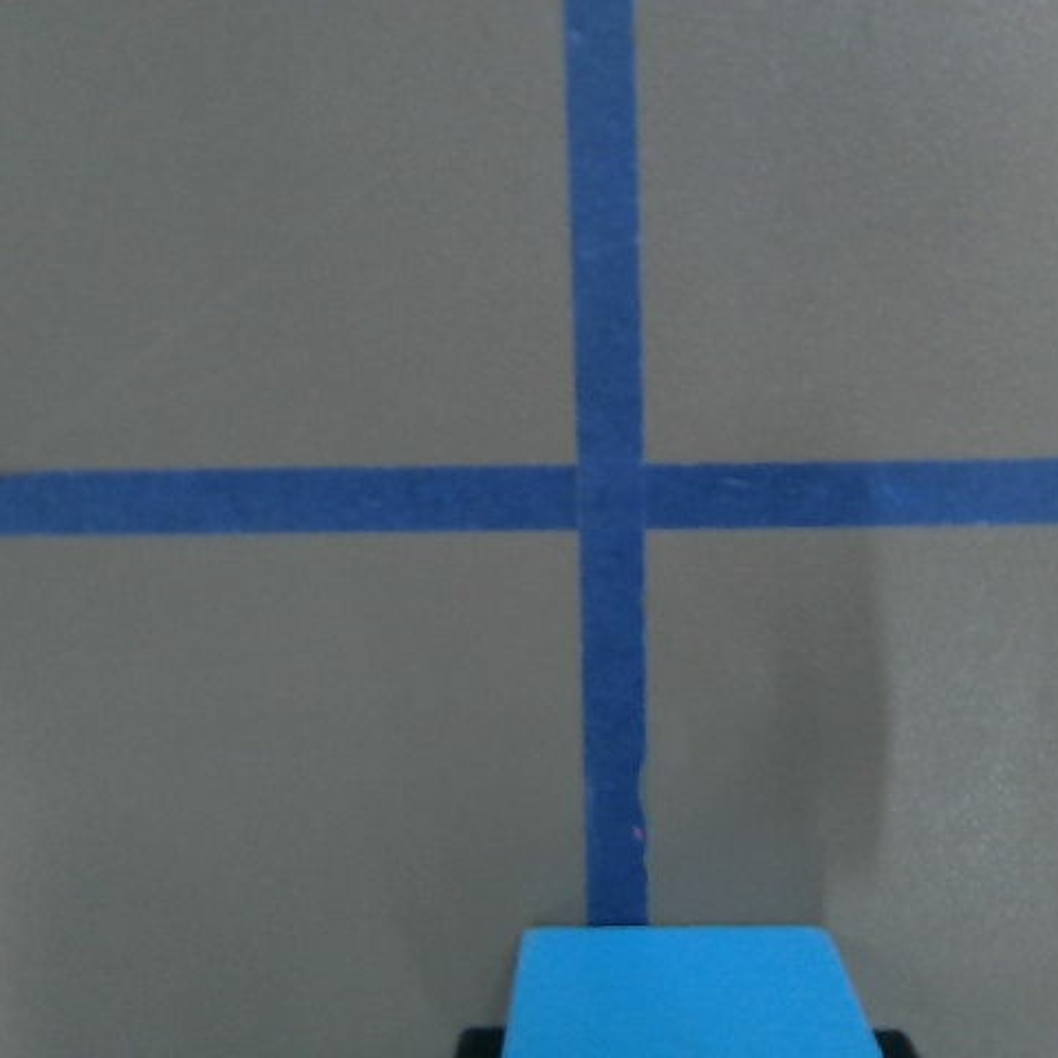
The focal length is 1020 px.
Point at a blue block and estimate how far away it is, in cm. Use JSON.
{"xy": [684, 990], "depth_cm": 14.5}
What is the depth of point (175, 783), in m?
0.17
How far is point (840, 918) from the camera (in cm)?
16.5
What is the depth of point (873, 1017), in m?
0.17
